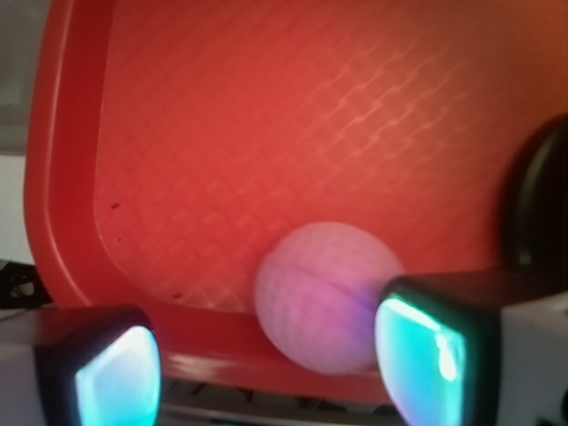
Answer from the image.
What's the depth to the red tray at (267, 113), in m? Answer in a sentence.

In camera coordinates, the red tray at (267, 113) has a depth of 0.098m.

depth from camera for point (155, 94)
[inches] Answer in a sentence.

The z-distance from the camera to point (155, 94) is 3.8in.

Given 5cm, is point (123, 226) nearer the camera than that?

No

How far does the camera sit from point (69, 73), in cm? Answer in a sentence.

Point (69, 73) lies at roughly 9.0cm from the camera.

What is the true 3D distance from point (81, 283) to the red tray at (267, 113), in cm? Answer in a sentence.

The vector from point (81, 283) to the red tray at (267, 113) has a length of 8.2cm.

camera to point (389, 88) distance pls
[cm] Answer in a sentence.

Point (389, 88) appears at a camera distance of 9.5cm.

